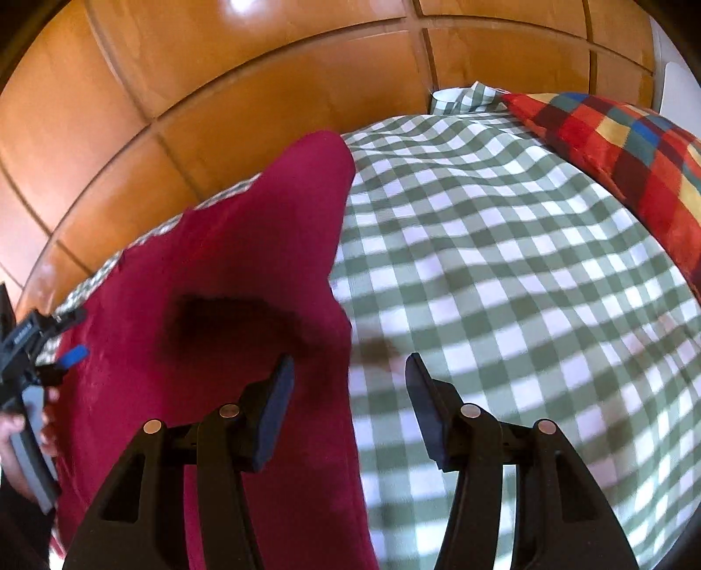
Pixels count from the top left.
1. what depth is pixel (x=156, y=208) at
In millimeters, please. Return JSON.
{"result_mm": 362}
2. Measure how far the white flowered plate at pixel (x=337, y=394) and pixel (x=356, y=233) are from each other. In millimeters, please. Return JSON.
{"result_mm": null}
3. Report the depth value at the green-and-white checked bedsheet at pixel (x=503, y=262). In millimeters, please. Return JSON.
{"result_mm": 144}
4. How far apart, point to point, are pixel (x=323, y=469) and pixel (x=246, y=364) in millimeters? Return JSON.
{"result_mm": 80}
